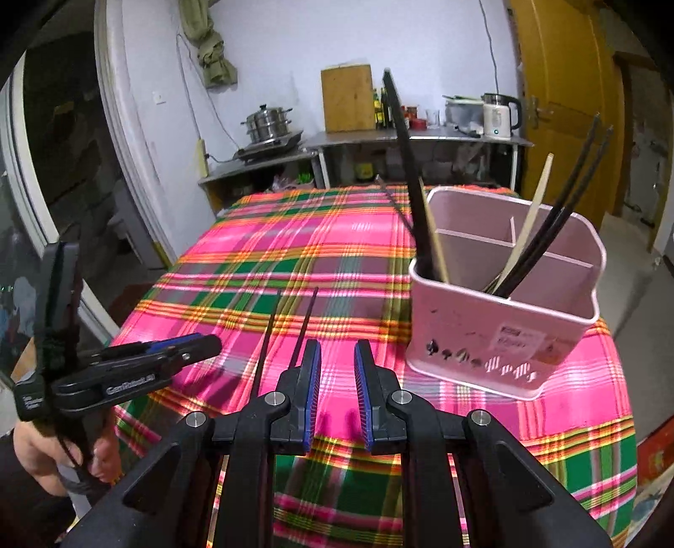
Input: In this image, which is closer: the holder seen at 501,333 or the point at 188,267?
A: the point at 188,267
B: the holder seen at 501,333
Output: B
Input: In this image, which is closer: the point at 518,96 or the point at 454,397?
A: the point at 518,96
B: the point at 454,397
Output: B
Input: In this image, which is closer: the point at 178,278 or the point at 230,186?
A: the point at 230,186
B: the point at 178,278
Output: B
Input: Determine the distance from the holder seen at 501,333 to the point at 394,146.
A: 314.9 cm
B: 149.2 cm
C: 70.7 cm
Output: B
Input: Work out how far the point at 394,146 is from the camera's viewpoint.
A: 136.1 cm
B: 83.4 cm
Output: A
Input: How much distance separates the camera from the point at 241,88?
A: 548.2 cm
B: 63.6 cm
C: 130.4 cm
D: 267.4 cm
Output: C
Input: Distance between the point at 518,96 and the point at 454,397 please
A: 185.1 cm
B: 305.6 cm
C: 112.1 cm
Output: A
